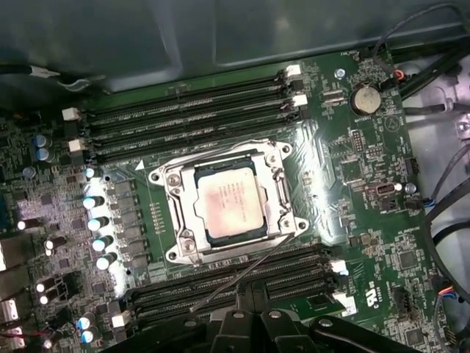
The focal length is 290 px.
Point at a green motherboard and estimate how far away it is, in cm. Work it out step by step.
Pixel: (324, 113)
Endpoints: (28, 264), (420, 196)
Span in the image = sqrt((420 - 28)^2 + (264 - 196)^2) = 398 px
Real span: about 28.7 cm
Distance = focal length * real span / span in the image = 290 * 28.7 / 398 = 20.9 cm
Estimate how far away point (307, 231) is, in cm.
21.3
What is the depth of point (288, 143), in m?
0.211
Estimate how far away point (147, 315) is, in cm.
19.9
